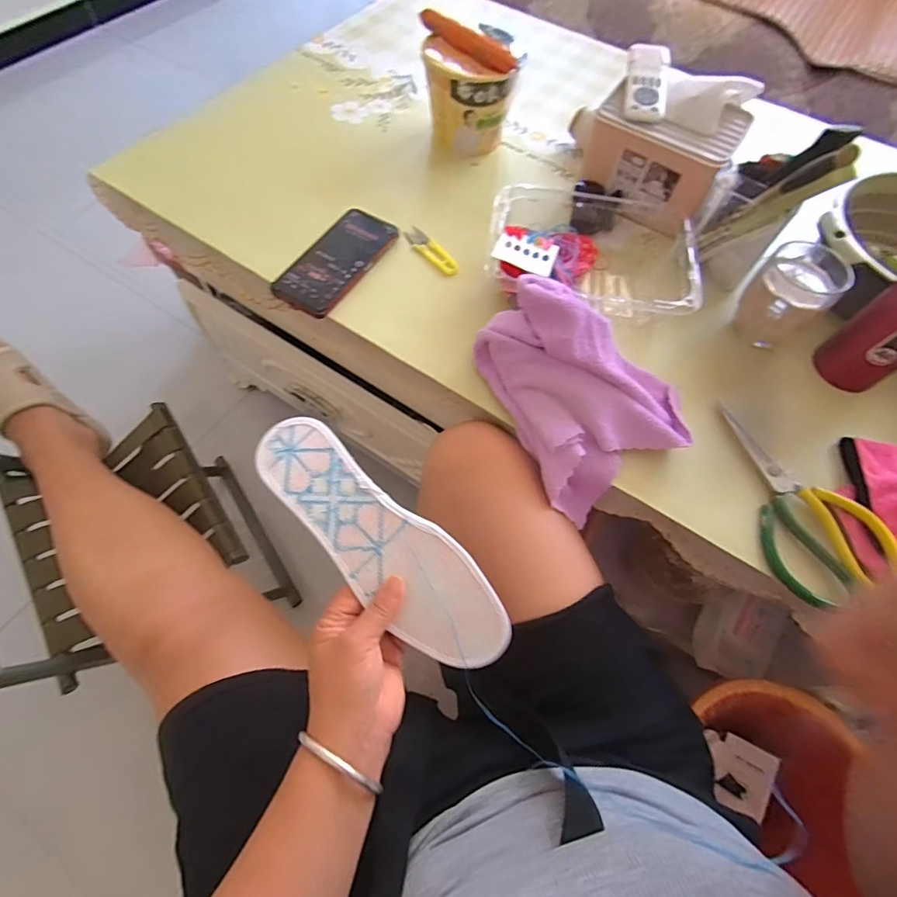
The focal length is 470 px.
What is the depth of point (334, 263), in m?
0.552
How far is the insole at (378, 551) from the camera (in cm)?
37.1
